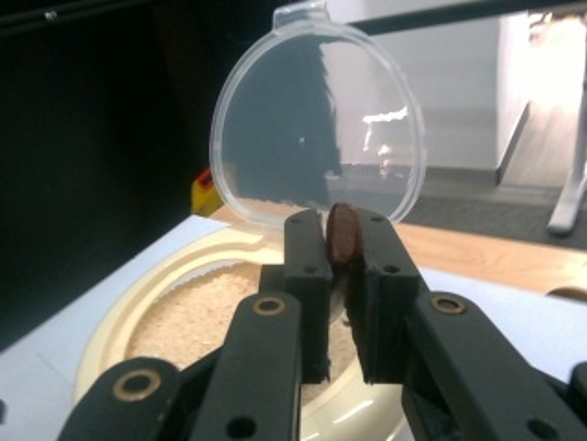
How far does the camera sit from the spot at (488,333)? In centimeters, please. 6.4
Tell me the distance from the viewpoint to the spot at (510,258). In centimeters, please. 45.1
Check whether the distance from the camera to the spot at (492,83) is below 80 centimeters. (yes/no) No
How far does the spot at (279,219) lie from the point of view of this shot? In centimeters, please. 28.1
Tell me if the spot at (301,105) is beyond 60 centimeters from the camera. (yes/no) No
